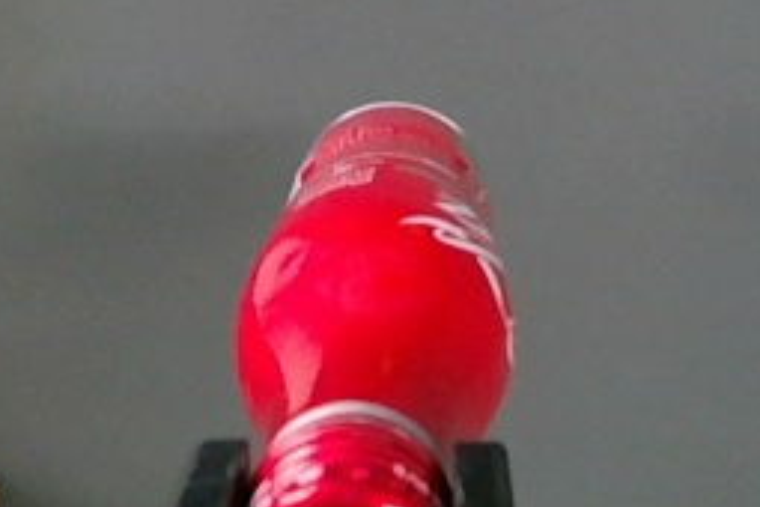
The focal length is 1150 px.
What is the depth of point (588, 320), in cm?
60.2
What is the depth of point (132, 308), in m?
0.60
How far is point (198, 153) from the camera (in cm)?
57.8
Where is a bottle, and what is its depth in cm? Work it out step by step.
Pixel: (377, 317)
Endpoints: (242, 389), (505, 389)
Apparent span = 505 - 242 = 263 px
Physical span ≈ 4.2 cm
Depth = focal length · physical span / apparent span = 1150 · 4.2 / 263 = 18.4 cm
